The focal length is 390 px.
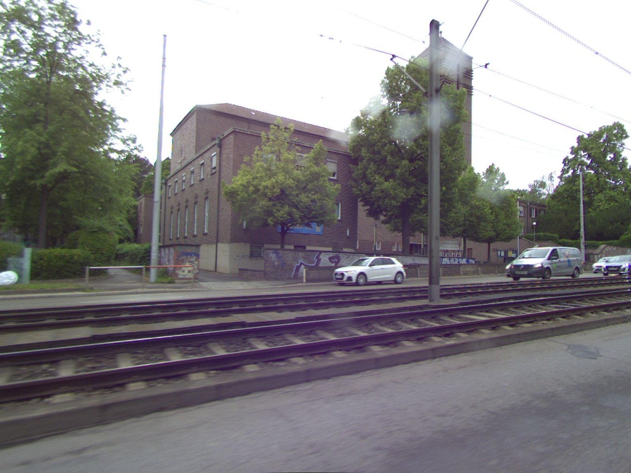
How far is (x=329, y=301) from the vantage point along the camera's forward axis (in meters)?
9.80

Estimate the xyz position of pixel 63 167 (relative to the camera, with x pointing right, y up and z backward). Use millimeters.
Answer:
(-13557, 3569, -20771)

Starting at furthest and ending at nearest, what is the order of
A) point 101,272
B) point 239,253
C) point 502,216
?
point 502,216, point 239,253, point 101,272

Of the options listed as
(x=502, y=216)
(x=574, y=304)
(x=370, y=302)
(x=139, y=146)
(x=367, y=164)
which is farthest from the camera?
(x=502, y=216)

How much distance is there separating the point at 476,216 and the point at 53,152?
38.2 m

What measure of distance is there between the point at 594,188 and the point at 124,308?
65.6 m

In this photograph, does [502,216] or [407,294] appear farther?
[502,216]

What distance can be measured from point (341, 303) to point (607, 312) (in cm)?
585

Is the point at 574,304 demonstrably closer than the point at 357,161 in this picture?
Yes

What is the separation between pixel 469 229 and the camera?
42699 millimetres

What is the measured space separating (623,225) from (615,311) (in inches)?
2126

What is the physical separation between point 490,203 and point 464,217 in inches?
186

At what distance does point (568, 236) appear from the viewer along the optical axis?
2296 inches

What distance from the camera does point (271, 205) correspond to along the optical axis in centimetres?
2160

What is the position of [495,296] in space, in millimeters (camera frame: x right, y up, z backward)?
(5270, -1691, -11441)

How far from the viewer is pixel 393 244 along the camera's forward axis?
2456 inches

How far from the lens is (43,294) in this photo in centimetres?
1396

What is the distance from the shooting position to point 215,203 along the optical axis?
28812mm

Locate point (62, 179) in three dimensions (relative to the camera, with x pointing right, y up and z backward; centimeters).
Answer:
(-1331, 290, -2034)

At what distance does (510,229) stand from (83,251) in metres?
42.3

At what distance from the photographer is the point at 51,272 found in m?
18.5

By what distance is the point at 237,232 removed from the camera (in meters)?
26.6
